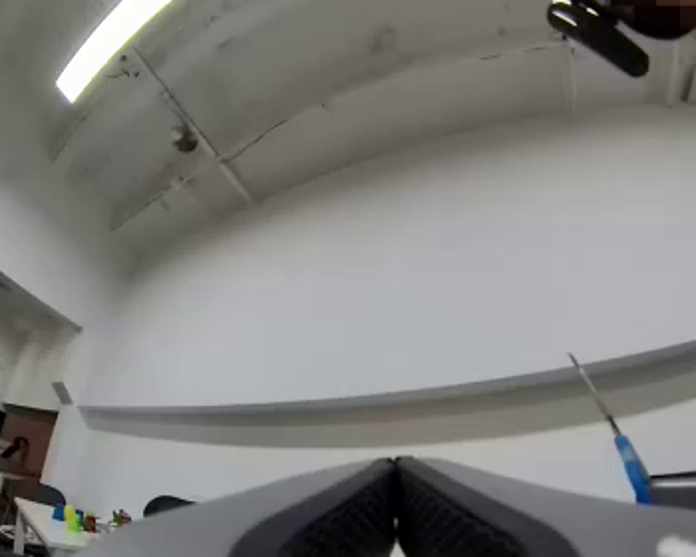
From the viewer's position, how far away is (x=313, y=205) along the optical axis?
1.867 m

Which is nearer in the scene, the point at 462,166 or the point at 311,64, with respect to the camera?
the point at 462,166

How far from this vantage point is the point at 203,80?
1814 millimetres

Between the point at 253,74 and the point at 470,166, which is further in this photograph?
the point at 253,74

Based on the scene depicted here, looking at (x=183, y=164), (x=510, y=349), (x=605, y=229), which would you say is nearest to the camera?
(x=510, y=349)

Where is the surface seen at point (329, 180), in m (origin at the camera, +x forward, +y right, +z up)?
(2.002, -0.132, 0.664)

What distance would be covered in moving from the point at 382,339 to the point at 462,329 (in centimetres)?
28.3

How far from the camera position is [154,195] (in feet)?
7.777

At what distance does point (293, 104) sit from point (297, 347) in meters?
1.638

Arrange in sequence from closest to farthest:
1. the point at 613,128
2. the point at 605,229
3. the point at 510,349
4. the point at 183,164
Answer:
the point at 510,349, the point at 605,229, the point at 613,128, the point at 183,164

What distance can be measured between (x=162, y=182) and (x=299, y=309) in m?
2.005

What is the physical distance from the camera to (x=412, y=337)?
0.997 m

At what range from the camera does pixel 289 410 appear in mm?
1154

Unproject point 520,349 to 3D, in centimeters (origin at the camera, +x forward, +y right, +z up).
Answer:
(80.0, 52.0, -20.7)

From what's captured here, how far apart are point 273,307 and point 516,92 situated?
5.964ft

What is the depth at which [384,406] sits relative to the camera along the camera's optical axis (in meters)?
1.023

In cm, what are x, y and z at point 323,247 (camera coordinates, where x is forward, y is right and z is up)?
(154.9, -12.8, 16.0)

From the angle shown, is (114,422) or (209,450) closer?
(209,450)

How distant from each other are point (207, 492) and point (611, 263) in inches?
74.93

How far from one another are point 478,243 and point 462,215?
19.2 centimetres

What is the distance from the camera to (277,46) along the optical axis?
1.658 m

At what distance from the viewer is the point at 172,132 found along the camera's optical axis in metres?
1.673

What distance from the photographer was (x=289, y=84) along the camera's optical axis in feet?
6.002
